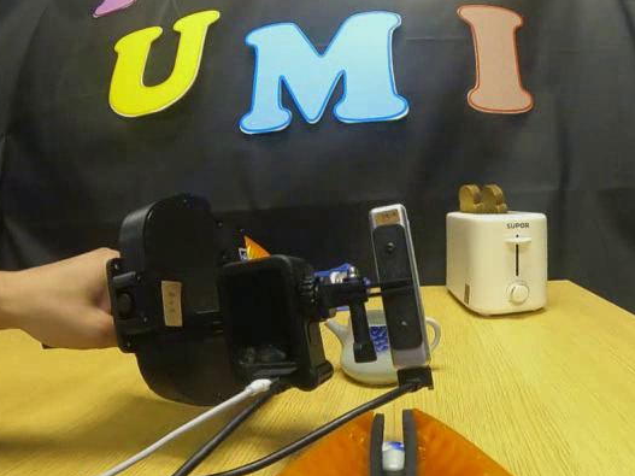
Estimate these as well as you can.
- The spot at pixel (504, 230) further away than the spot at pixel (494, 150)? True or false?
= false
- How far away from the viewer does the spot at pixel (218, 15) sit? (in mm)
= 794
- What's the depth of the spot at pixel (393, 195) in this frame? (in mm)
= 740
